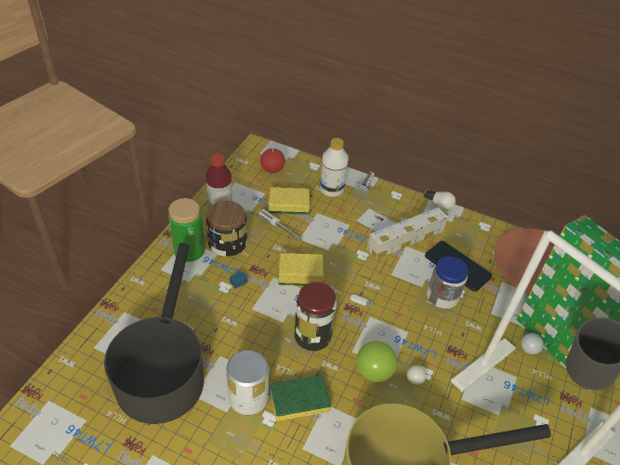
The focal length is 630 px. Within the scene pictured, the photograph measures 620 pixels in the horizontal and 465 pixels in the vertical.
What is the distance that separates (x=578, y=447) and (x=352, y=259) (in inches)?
22.99

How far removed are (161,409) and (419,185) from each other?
1.770 m

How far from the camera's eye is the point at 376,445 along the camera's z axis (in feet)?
3.642

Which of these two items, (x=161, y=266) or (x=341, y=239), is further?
(x=341, y=239)

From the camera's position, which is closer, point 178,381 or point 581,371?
point 581,371

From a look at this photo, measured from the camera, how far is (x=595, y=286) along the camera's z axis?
1110mm

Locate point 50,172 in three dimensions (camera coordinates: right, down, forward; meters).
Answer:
(-0.773, -0.178, 1.865)

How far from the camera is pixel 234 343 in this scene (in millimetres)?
1244

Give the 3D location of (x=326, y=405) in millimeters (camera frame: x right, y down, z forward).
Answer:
(30, 316, 1135)

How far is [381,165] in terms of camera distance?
2696mm

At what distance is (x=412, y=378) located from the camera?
1.183 meters

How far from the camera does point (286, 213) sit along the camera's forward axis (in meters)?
1.504

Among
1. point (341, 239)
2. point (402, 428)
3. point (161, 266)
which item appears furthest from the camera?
point (341, 239)

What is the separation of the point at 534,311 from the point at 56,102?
1.659 meters

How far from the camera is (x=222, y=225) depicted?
52.42 inches

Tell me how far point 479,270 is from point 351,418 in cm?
47.4

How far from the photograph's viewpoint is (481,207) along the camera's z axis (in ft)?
8.358
